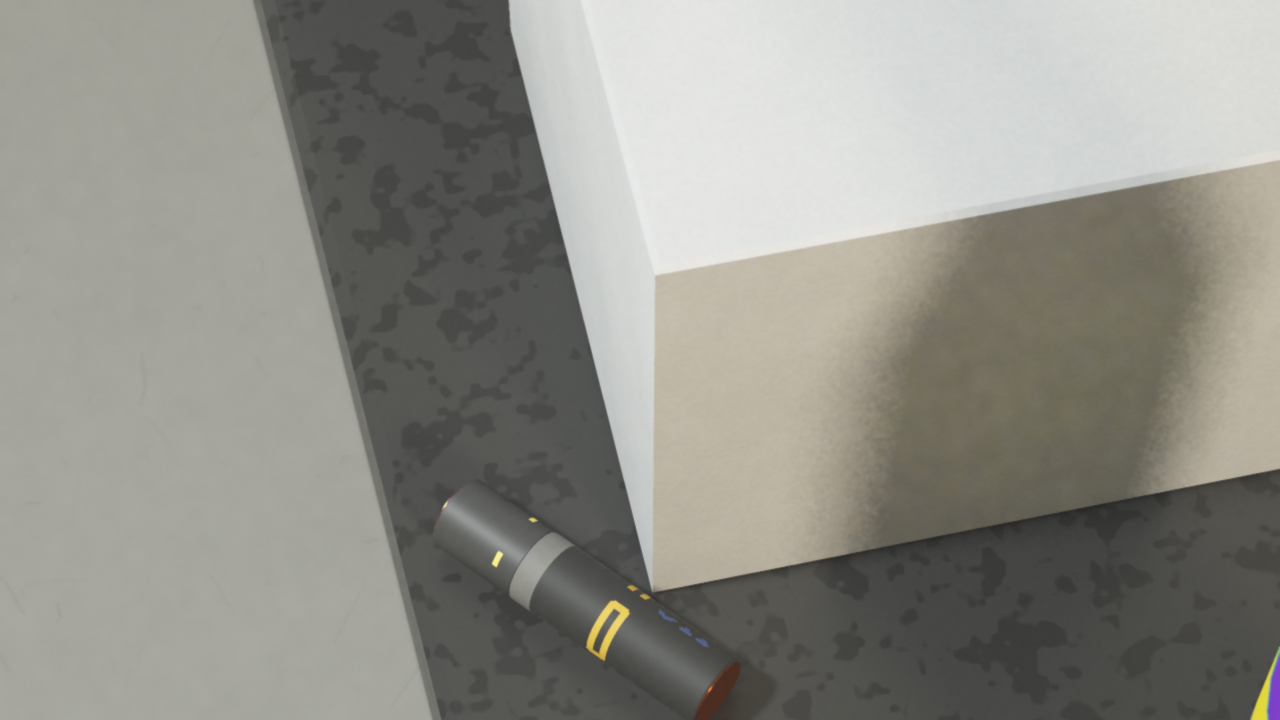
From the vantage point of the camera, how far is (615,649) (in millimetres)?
381

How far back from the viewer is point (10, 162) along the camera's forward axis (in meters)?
1.28

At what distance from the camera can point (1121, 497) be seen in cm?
40.0

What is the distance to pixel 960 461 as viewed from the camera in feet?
1.25

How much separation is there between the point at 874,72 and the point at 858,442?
52mm

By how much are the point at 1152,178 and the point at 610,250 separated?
70 mm

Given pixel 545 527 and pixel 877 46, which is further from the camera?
pixel 545 527

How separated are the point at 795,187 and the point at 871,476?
5.8 centimetres

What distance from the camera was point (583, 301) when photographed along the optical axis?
412mm

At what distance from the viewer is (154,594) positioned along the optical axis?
1172 mm

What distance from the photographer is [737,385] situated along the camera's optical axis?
35.3 cm

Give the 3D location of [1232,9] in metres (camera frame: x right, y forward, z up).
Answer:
(0.070, 0.348, 0.041)

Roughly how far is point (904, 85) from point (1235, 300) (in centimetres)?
5.3

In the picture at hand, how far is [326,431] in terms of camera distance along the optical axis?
3.976 feet

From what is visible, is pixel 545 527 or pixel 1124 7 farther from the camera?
pixel 545 527

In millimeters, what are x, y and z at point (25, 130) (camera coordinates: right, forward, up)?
(-269, 1293, 101)

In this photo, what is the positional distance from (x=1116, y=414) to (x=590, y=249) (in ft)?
0.24

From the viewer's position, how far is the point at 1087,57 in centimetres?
34.4

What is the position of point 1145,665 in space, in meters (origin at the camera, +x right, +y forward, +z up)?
(0.067, 0.389, -0.040)

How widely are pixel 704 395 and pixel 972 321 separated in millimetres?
33
